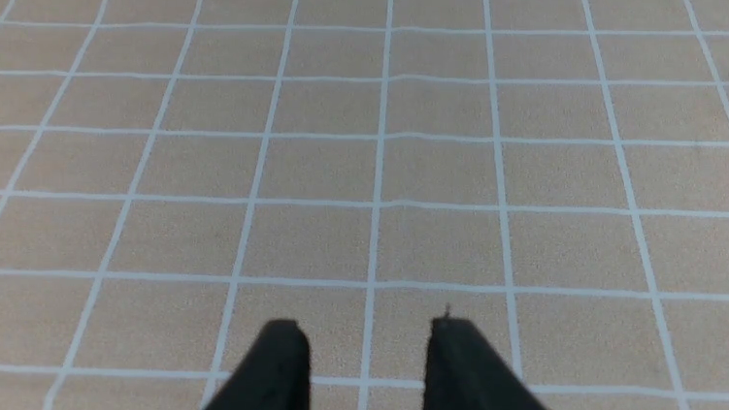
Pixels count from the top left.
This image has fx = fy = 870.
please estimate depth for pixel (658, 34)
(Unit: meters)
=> Maybe 0.412 meters.
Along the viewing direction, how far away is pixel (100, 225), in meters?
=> About 0.331 meters.
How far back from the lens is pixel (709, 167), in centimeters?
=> I'd estimate 35.0 centimeters.
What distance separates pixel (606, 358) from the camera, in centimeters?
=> Looks like 28.9 centimeters.
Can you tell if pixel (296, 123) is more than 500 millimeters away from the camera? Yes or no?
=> no
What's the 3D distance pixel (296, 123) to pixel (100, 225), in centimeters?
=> About 9.2 centimeters.
